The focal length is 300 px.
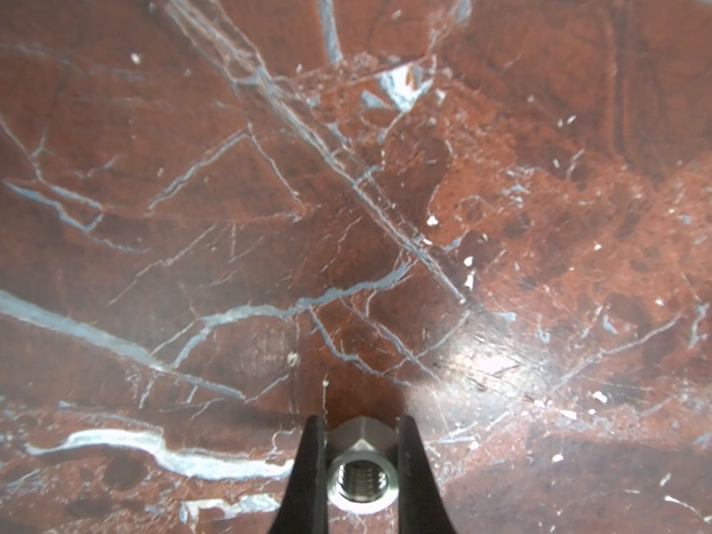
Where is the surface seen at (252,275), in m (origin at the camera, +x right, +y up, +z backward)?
(-0.030, -0.002, -0.090)

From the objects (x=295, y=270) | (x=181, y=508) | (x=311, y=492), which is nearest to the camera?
(x=311, y=492)

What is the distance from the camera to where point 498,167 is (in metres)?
0.078

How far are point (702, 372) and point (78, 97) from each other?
0.647 feet

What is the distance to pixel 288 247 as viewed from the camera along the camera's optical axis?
0.285 feet

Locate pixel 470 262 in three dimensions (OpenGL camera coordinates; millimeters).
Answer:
(34, 1, -85)

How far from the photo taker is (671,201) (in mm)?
78

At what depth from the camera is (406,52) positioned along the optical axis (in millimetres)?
73

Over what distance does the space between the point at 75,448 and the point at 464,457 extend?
13.4 centimetres

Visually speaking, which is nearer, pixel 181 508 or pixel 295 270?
pixel 295 270

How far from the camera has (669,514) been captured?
106 mm

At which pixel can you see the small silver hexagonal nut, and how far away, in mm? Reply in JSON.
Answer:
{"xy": [362, 481], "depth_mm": 68}

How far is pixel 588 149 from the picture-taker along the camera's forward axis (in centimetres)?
7.6

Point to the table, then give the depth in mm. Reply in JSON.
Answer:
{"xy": [504, 232], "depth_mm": 83}

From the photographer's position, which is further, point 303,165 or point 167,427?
point 167,427

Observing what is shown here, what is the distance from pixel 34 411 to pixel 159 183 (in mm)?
86

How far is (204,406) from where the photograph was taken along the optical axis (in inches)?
4.02

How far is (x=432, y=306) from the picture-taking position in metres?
0.089

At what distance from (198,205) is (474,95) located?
78 millimetres
